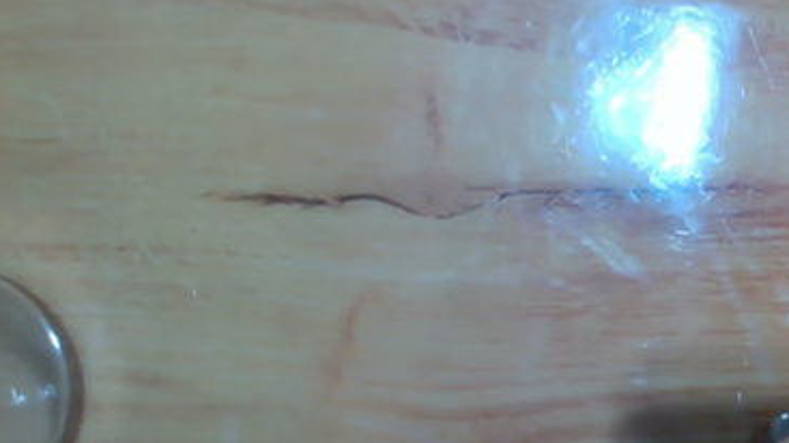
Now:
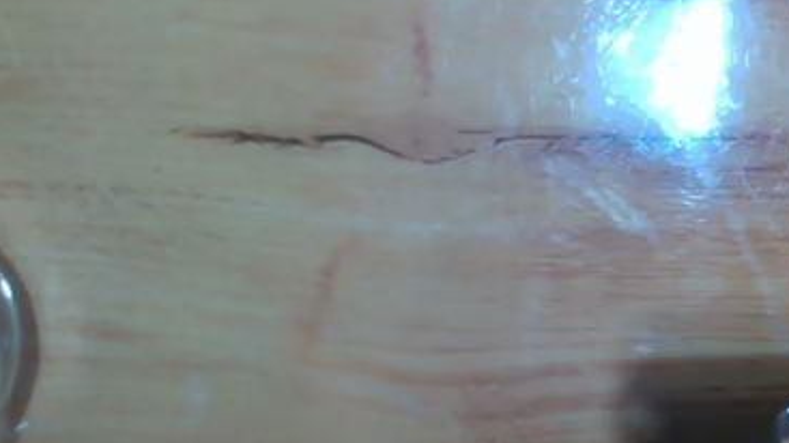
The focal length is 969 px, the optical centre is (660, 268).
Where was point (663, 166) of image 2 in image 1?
[652, 215]
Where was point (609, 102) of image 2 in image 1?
[603, 159]
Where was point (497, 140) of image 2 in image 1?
[502, 196]
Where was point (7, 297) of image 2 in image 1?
[56, 350]
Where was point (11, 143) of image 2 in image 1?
[59, 208]
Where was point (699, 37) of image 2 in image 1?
[682, 100]
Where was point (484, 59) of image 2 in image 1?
[489, 123]
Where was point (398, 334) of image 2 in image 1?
[415, 374]
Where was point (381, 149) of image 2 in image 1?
[397, 206]
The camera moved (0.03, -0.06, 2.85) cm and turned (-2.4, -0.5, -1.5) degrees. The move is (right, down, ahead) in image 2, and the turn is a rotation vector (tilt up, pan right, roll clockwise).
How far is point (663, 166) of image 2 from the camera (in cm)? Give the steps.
In image 1: (652, 215)
Lens distortion: small
Corrected for the turn = (652, 215) rotated by (2.4, 0.5, 1.5) degrees = (662, 174)
Shift in y = 174 - 166 = 8 px, too small to triangulate
Depth: about 27.6 cm
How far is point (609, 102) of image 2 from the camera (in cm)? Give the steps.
In image 1: (603, 159)
Lens distortion: small
Corrected for the turn = (603, 159) rotated by (2.4, 0.5, 1.5) degrees = (615, 116)
Shift in y = 116 - 102 = 14 px
Pixels from centre = 116 - 268 = -152 px
Depth = (focal length * move down - pixels from centre * move ahead) / shift = (969 * (-0.06) - (-152) * 2.85) / 14 = (-58.14 - (-433.2)) / 14 = 375.06 / 14 = 26.8 cm
